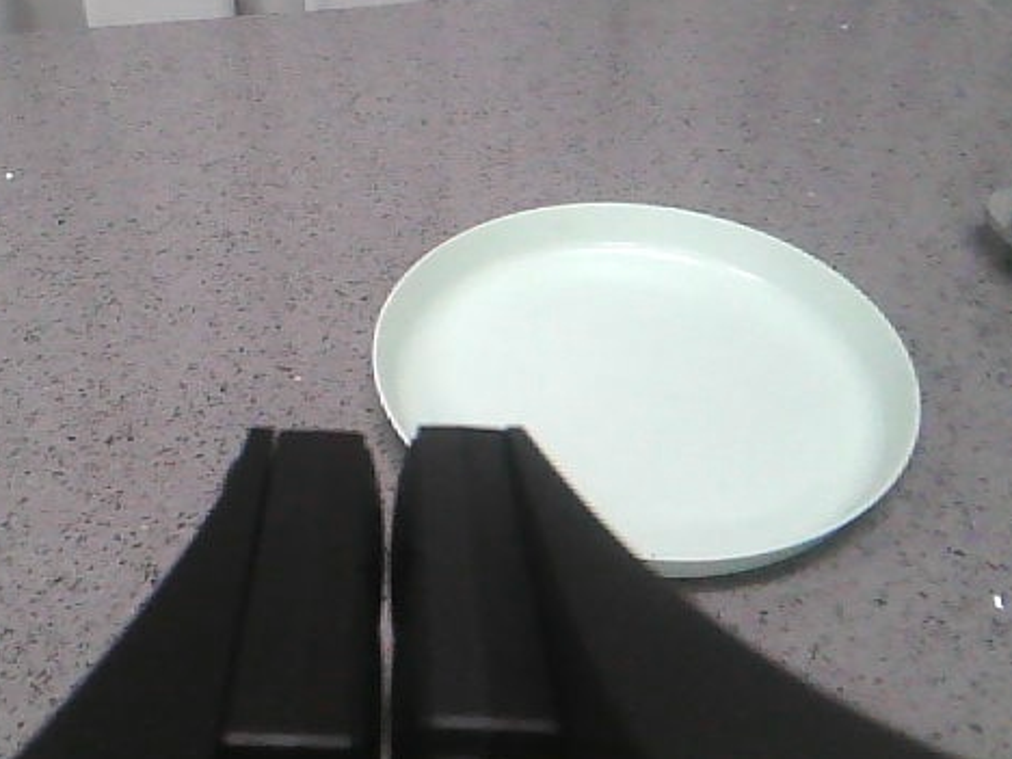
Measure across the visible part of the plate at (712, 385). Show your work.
True span ≈ 18.2 cm
Edge pixels: (429, 255), (884, 490)
Span in the image = √((884 − 429)² + (490 − 255)²) = 512 px
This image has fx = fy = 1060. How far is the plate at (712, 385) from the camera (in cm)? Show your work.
Depth = focal length × true span / span in the image = 1060 × 18.2 / 512 = 37.7 cm
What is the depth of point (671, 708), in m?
0.067
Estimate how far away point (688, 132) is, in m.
0.537
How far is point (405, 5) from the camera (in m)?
0.685
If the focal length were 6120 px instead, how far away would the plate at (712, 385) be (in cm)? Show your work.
Depth = focal length × true span / span in the image = 6120 × 18.2 / 512 = 217.5 cm
